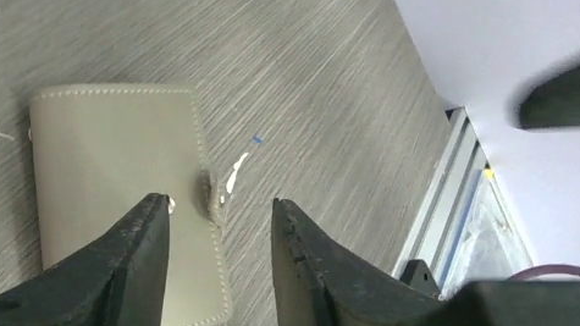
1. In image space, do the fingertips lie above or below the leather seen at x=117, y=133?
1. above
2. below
2
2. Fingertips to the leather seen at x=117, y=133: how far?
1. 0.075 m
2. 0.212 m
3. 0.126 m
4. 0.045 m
1
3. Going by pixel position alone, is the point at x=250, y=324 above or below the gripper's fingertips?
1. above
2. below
2
